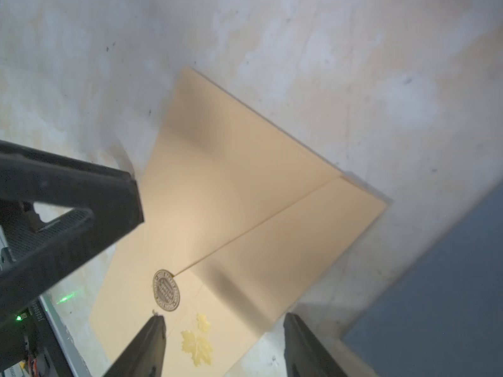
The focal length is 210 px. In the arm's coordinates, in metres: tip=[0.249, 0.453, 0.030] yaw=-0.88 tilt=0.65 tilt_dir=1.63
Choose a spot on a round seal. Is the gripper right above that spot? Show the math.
Round seal: pixel (166, 290)
Where the gripper would land: (241, 304)
Error right in the image ≈ -0.053 m
Error up in the image ≈ -0.007 m (as if seen from straight overhead; perspective puts the point's pixel above the landing spot)
Image right, in the arm's axes = (cos(yaw), sin(yaw)) = (cos(-0.88), sin(-0.88)) = (0.637, -0.771)
Image up, in the arm's axes = (-sin(yaw), cos(yaw)) = (0.771, 0.637)
Move = error right * image right + error up * image up = -0.053 * (0.637, -0.771) + (-0.007) * (0.771, 0.637) = (-0.039, 0.036) m
Goal = tip + move = (0.249, 0.453) + (-0.039, 0.036) = (0.210, 0.489) m
Length of the move = sqrt((-0.039)^2 + 0.036^2) = 0.053 m
Lined up (within 0.02 m)? 0.053 >= 0.02, so no
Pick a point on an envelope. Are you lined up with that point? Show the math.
Envelope: pixel (238, 194)
Where the gripper would land: (241, 304)
Error right in the image ≈ -0.001 m
Error up in the image ≈ 0.051 m
Image right, in the arm's axes = (cos(yaw), sin(yaw)) = (cos(-0.88), sin(-0.88)) = (0.637, -0.771)
Image up, in the arm's axes = (-sin(yaw), cos(yaw)) = (0.771, 0.637)
Move = error right * image right + error up * image up = -0.001 * (0.637, -0.771) + 0.051 * (0.771, 0.637) = (0.039, 0.033) m
Goal = tip + move = (0.249, 0.453) + (0.039, 0.033) = (0.288, 0.486) m
Length of the move = sqrt(0.039^2 + 0.033^2) = 0.051 m
Lined up (within 0.02 m)? 0.051 >= 0.02, so no
